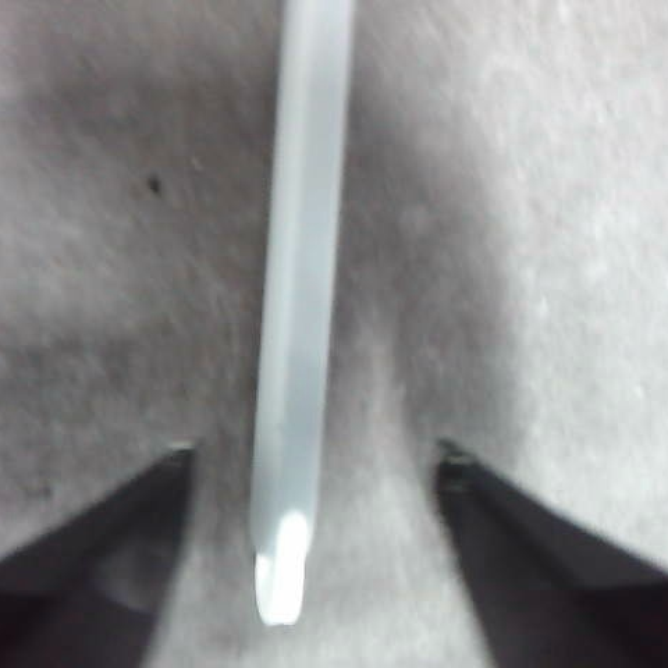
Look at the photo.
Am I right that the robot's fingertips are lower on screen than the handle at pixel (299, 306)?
yes
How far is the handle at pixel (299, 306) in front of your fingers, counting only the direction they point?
1.1 in
